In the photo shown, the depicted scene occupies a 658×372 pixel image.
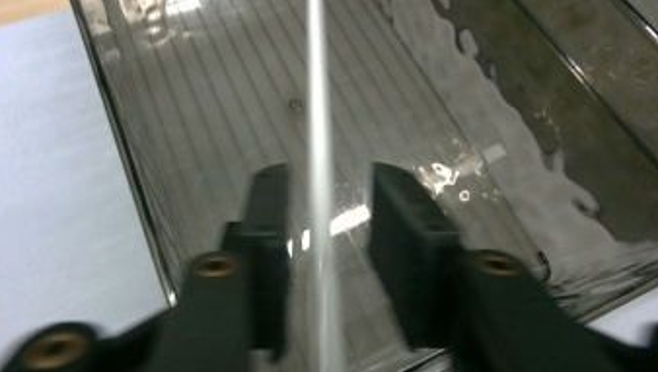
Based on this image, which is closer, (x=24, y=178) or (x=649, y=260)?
(x=649, y=260)

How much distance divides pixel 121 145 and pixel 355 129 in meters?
0.121

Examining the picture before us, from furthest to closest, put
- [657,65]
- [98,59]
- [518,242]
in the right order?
1. [518,242]
2. [657,65]
3. [98,59]

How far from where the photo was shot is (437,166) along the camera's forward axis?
0.704 ft

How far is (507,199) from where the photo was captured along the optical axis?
212 millimetres

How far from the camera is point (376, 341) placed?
6.99 inches

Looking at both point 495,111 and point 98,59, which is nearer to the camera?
point 98,59

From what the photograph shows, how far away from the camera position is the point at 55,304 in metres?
0.172

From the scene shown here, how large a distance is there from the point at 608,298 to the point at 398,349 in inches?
3.14

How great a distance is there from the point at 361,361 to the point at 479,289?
0.122 meters

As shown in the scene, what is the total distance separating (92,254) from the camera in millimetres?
181

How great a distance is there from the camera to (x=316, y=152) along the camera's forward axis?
0.681ft

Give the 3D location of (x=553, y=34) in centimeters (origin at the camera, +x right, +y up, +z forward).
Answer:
(10.2, 6.9, 19.7)

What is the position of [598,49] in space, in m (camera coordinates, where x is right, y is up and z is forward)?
(0.111, 0.057, 0.181)

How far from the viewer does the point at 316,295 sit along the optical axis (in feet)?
0.598

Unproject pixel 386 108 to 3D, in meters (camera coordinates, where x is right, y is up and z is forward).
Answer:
(0.030, 0.041, 0.223)

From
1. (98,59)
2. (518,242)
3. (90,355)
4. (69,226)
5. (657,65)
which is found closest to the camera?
(90,355)

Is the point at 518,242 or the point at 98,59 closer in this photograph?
the point at 98,59

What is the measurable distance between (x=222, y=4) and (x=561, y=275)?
223 millimetres

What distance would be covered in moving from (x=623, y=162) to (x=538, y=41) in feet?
0.170

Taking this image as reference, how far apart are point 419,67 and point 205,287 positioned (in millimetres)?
201

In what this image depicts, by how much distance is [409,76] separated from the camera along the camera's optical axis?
9.13 inches

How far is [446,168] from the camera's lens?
0.704 ft
